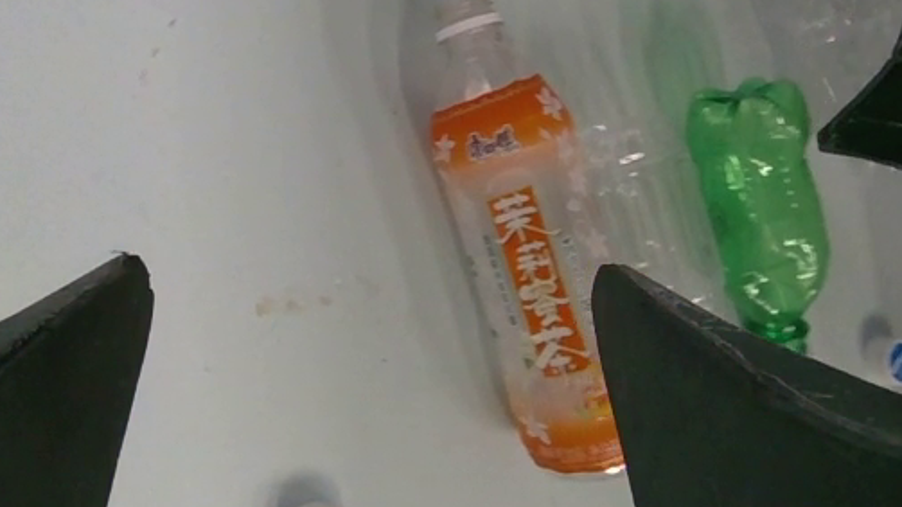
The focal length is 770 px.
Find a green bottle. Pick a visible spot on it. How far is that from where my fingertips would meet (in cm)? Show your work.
Where the fingertips would meet: at (364, 279), depth: about 14.9 cm
Green bottle: at (750, 123), depth: about 39.0 cm
Ahead = object depth - fingertip depth = 39.0 - 14.9 = 24.1 cm
Right of the fingertips: about 19.2 cm
Down from the fingertips: about -5.0 cm
Total distance = sqrt(ahead^2 + right^2 + down^2) = sqrt(24.1^2 + 19.2^2 + (-5.0)^2) = 31.2 cm
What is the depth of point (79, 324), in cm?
11.6
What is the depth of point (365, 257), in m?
0.357
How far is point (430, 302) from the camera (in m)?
0.368
